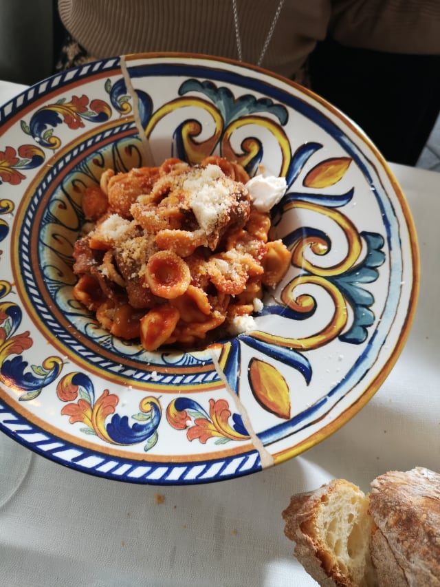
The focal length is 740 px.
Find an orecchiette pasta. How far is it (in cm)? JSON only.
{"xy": [174, 253], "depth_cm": 46.8}
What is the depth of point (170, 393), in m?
0.426
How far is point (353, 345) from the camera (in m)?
0.433
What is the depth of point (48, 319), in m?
0.451
